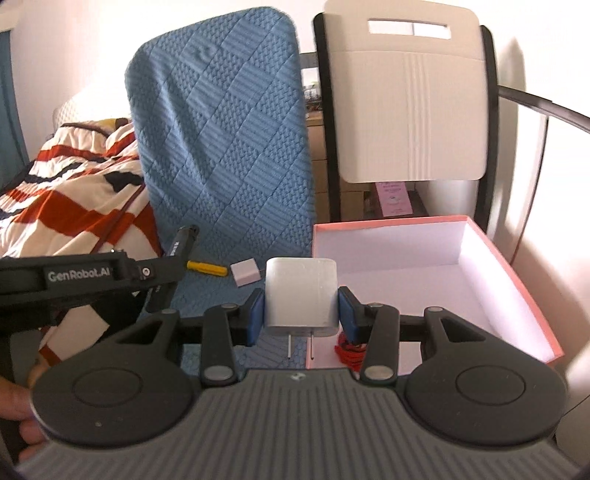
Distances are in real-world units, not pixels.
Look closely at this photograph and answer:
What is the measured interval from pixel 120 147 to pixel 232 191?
81.1 cm

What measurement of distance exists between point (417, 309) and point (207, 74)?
54.1 centimetres

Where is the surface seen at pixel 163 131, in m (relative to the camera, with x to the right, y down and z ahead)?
(-0.263, -0.192, 0.448)

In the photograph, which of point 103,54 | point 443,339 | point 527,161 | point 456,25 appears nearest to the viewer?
point 443,339

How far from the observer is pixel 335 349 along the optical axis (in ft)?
1.193

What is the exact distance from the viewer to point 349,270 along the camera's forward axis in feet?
1.635

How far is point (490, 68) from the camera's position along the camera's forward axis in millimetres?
292

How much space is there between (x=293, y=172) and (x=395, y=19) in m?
0.309

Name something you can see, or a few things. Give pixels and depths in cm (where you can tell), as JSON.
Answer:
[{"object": "red cord", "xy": [349, 352]}, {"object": "white plug adapter", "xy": [301, 295], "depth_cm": 12.1}, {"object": "box", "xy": [492, 277], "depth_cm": 36.2}]

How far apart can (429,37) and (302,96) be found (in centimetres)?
22.8

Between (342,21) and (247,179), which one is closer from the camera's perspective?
(342,21)

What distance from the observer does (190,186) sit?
1.610ft

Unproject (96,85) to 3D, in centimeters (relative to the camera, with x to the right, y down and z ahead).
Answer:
(-126.7, -90.9, 114.6)

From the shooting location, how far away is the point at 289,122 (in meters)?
0.412

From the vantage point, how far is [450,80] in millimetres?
320

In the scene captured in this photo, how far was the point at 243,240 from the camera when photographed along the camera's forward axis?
52.9 cm

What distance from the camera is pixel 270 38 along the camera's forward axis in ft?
1.156

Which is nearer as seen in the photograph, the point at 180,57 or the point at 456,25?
the point at 456,25
